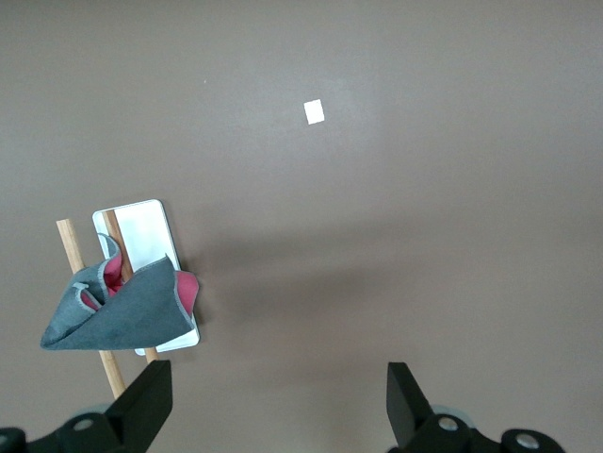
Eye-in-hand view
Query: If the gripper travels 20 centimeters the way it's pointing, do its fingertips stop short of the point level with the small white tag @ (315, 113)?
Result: yes
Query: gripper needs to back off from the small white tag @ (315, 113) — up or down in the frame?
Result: down
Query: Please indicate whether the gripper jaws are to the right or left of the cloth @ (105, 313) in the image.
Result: right
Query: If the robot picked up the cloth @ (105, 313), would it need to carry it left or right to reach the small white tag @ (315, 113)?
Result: right
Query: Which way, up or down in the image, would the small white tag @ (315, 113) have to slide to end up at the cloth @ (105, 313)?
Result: down
